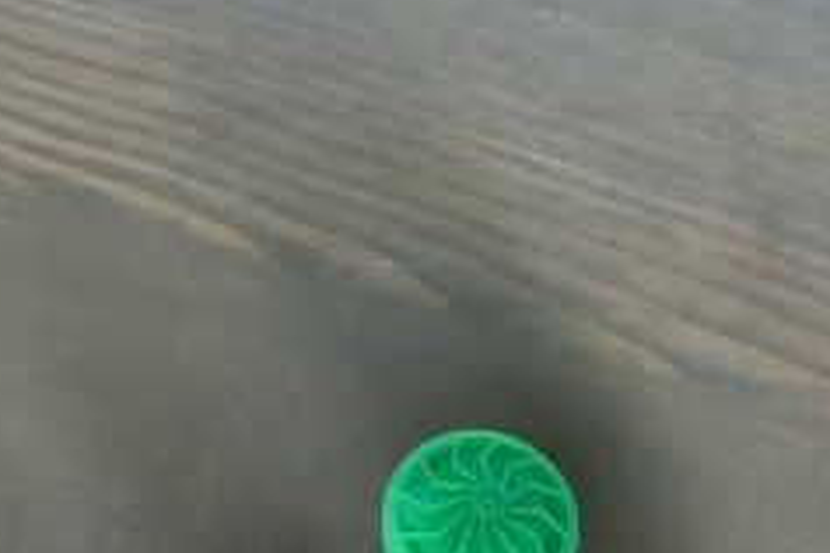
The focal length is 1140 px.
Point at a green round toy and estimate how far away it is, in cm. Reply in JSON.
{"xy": [478, 526], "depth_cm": 29.4}
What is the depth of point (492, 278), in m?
0.363
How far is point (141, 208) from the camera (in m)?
0.357
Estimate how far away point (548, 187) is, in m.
0.384
